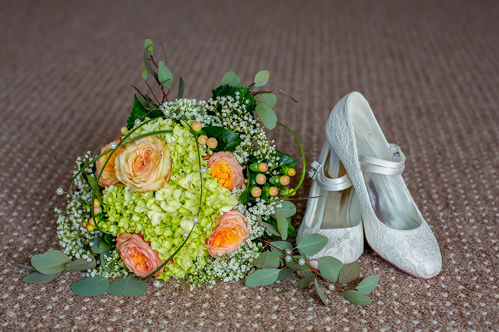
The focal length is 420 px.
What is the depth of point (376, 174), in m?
0.711
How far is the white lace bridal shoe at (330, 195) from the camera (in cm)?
75.3
